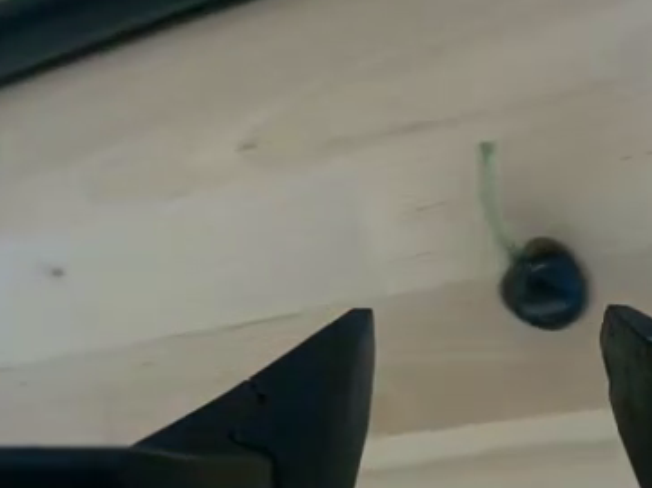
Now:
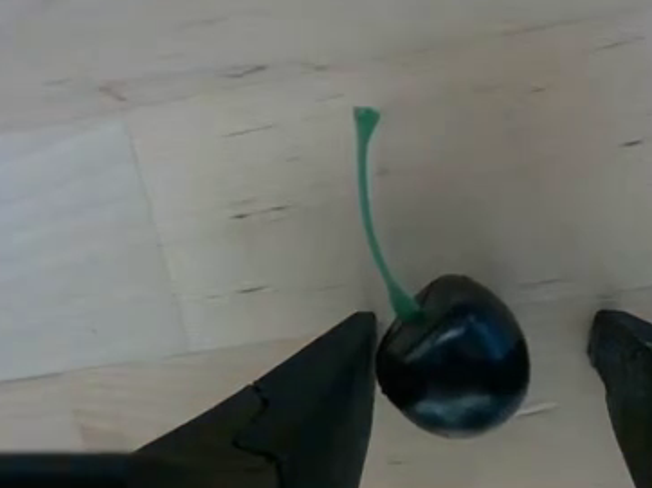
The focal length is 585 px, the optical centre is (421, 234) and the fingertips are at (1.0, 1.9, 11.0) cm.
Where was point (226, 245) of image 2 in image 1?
[404, 229]
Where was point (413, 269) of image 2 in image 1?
[522, 231]
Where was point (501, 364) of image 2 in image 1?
[572, 291]
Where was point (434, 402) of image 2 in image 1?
[532, 308]
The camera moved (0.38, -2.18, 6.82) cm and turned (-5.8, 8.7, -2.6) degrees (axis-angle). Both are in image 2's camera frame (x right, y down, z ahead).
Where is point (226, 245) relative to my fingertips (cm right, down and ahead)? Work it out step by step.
In image 1: (404, 229)
Lens distortion: small
Corrected for the turn = (404, 229) rotated by (5.8, -8.7, 2.6) degrees = (315, 166)
Parallax in x = 315 - 226 = 89 px
Pixels from centre = 315 - 421 = -106 px
Depth = (focal length * move right - pixels from centre * move ahead) / parallax = (585 * 0.38 - (-106) * 6.82) / 89 = (222.3 - (-722.92)) / 89 = 945.22 / 89 = 10.6 cm
Right of the camera = (x - centre x) * depth / focal length = (226 - 421) * 10.6 / 585 = -3.5 cm
Down from the camera = (y - centre y) * depth / focal length = (245 - 234) * 10.6 / 585 = 0.2 cm
Offset = (right, down, depth) - fingertips = (-3.5, 0.2, 10.6) - (1.0, 1.9, 11.0) = (-4.5, -1.7, -0.4) cm
Between the fingers? maybe
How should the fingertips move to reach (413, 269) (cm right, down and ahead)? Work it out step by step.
In image 1: (522, 231)
Lens distortion: small
Corrected for the turn = (522, 231) rotated by (5.8, -8.7, 2.6) degrees = (434, 174)
Parallax in y = 174 - 269 = -95 px
Pixels from centre = 174 - 234 = -60 px
Depth = (focal length * move down - pixels from centre * move ahead) / parallax = (585 * (-2.18) - (-60) * 6.82) / (-95) = (-1275.3 - (-409.2)) / (-95) = -866.1 / (-95) = 9.1 cm
Right of the camera = (x - centre x) * depth / focal length = (413 - 421) * 9.1 / 585 = -0.1 cm
Down from the camera = (y - centre y) * depth / focal length = (269 - 234) * 9.1 / 585 = 0.5 cm
Offset = (right, down, depth) - fingertips = (-0.1, 0.5, 9.1) - (1.0, 1.9, 11.0) = (-1.1, -1.4, -1.9) cm
Between the fingers? no
